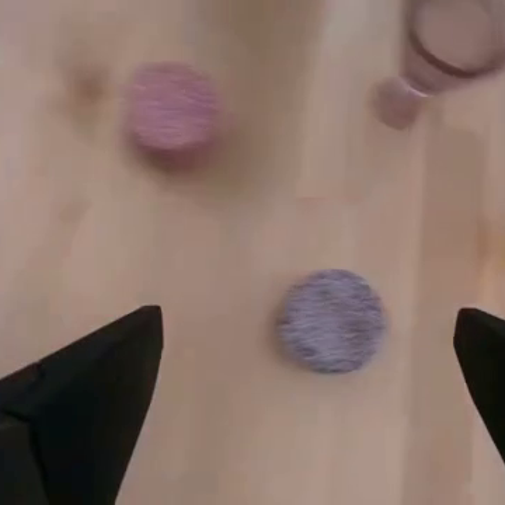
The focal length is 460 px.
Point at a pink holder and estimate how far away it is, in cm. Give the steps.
Pixel: (173, 107)
Edges: (125, 115), (220, 115)
Span in pixels = 220 - 125 = 95 px
Actual span ≈ 5.9 cm
Distance = focal length × actual span / span in pixels = 460 × 5.9 / 95 = 28.6 cm
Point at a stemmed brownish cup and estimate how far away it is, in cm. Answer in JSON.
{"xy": [450, 41], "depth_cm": 26.9}
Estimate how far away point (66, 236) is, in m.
0.297
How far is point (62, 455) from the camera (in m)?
0.065
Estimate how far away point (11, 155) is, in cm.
30.3
